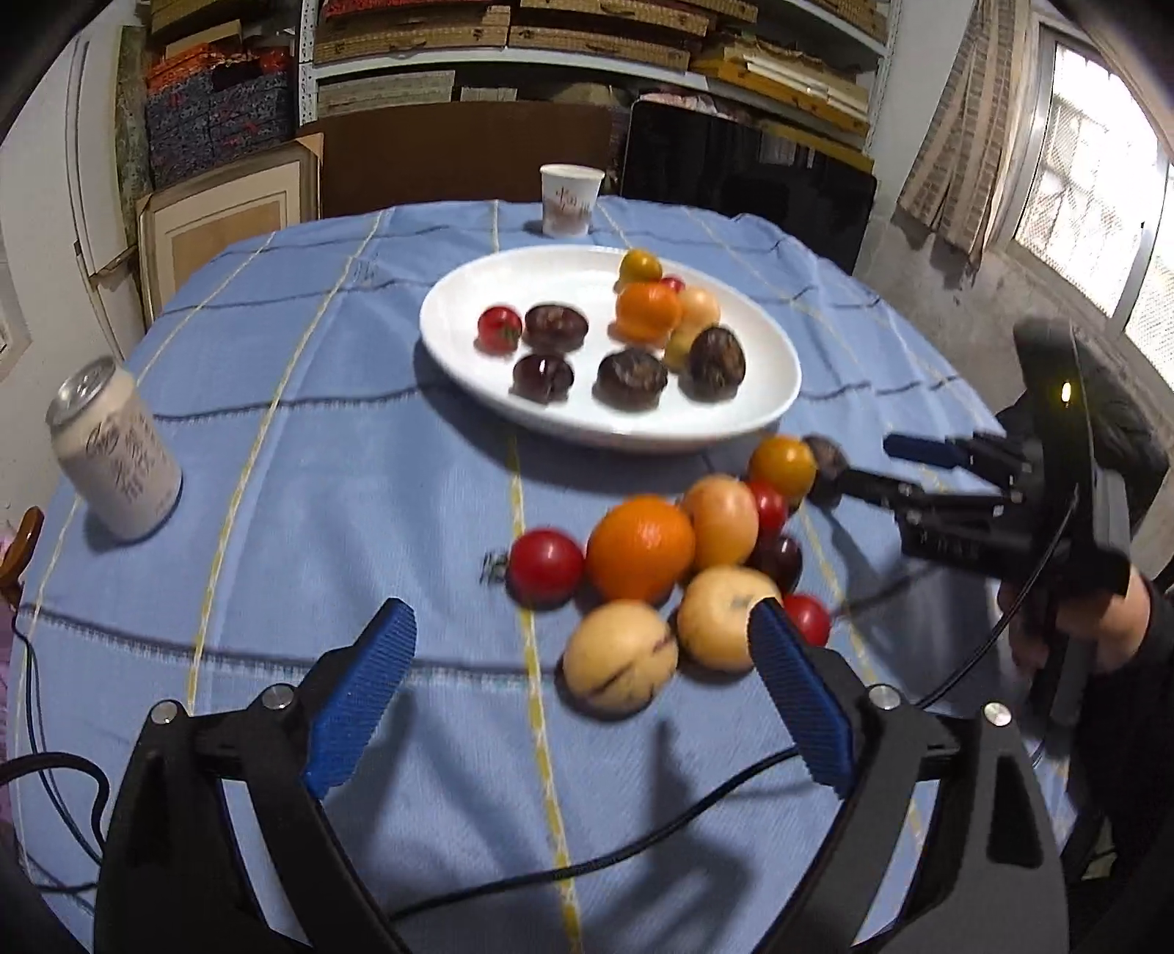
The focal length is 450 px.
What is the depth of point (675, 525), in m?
0.170
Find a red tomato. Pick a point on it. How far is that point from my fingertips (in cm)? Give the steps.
Where the fingertips would meet: pixel (579, 602), depth ≈ 13.1 cm
Red tomato: pixel (544, 574), depth ≈ 17.0 cm
Ahead = object depth − fingertip depth = 17.0 − 13.1 = 3.9 cm
Right of the fingertips ≈ -1.4 cm
Down from the fingertips ≈ 0.0 cm
Straight-line distance = √(ahead² + right² + down²) = √(3.9² + (-1.4)² + 0.0²) = 4.1 cm
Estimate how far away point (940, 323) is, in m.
1.151
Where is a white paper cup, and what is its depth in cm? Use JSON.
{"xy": [569, 187], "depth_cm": 41.2}
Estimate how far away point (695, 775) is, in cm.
14.1
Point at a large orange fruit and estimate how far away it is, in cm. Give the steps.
Location: (642, 548)
Edges: (602, 594), (676, 507)
Apparent span = √((676 − 602)² + (594 − 507)²) = 114 px
Actual span ≈ 4.4 cm
Distance from the camera = focal length × actual span ÷ apparent span = 450 × 4.4 ÷ 114 = 17.4 cm
